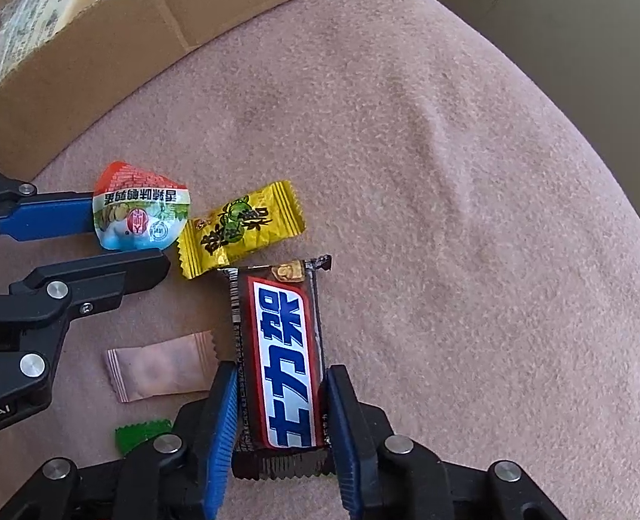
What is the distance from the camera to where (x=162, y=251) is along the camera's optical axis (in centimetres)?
14.0

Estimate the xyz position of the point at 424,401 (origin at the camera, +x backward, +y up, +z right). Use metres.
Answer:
(-0.125, -0.051, 0.039)

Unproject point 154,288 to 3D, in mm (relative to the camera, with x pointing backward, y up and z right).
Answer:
(-137, -11, -66)

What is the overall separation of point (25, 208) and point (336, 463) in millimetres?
136

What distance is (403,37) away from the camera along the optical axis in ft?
0.520

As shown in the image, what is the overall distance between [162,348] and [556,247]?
16.7cm

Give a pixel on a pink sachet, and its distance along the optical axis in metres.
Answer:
[161,367], 0.129 metres

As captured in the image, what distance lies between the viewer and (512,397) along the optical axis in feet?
0.404

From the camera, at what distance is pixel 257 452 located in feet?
0.325

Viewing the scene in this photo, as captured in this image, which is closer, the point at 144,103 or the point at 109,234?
the point at 109,234

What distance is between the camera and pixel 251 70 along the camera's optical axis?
0.519 feet

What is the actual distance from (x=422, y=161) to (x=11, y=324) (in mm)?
154

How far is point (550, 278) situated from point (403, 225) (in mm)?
68

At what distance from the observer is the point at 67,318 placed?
0.299ft

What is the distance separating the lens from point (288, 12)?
0.552ft

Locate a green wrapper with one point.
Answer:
(137, 433)

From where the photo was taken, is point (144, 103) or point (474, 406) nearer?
point (474, 406)

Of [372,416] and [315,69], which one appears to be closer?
[372,416]

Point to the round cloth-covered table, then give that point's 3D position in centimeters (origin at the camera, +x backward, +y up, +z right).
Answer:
(484, 263), at (-13.5, 0.0, 6.5)

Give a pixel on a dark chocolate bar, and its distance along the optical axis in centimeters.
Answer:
[281, 358], 10.8 centimeters

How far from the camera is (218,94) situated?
157 millimetres
